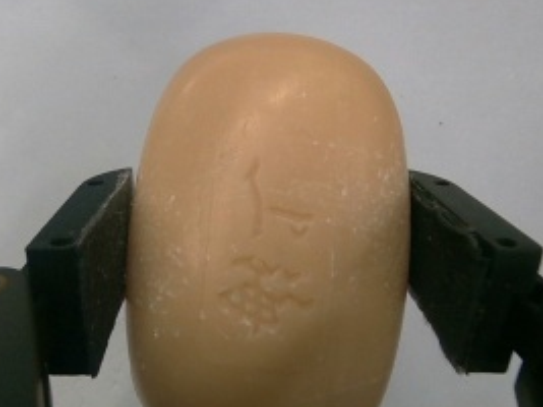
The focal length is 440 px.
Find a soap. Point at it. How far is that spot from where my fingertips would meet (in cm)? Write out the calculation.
Where the fingertips would meet: at (255, 192), depth ≈ 10.8 cm
Soap: at (269, 230), depth ≈ 8.1 cm
Ahead = object depth − fingertip depth = 8.1 − 10.8 = -2.7 cm
Right of the fingertips ≈ 0.1 cm
Down from the fingertips ≈ 0.8 cm
Distance = √(ahead² + right² + down²) = √((-2.7)² + 0.1² + 0.8²) = 2.8 cm
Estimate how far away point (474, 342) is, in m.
0.076
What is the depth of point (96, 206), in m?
0.084
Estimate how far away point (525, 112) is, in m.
0.189
